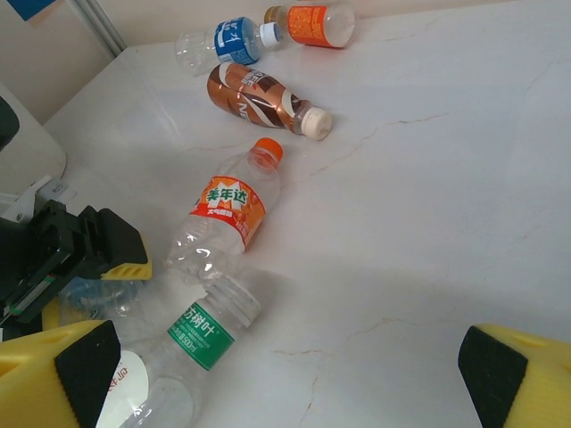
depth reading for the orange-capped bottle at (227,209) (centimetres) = 28.2
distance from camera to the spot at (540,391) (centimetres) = 6.7
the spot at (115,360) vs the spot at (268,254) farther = spot at (268,254)
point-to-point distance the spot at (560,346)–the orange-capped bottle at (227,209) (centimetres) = 23.3
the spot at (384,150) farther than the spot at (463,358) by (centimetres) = 24.8
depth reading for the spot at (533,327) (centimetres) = 21.3
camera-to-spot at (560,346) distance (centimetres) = 7.6
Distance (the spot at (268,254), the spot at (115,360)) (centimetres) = 21.6
